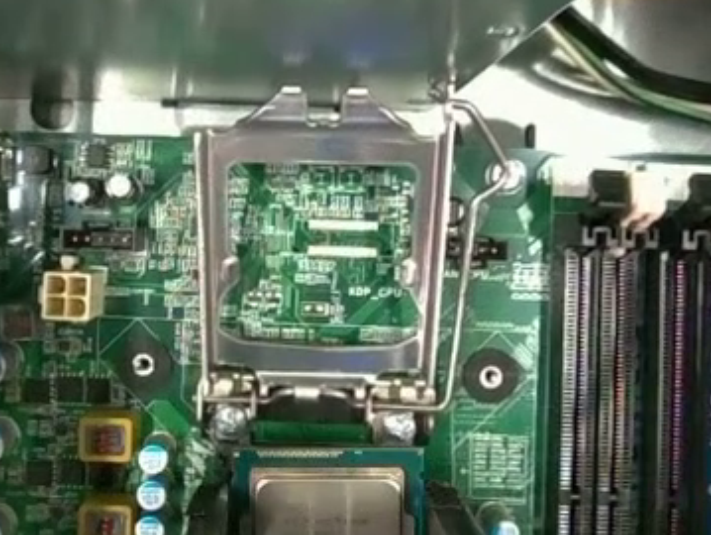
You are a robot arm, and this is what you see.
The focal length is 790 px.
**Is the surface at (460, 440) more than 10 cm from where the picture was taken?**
Yes

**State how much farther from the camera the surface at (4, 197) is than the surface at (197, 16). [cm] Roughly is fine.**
7 cm

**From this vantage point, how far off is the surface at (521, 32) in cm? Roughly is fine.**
11 cm

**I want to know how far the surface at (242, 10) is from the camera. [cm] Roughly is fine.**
10 cm

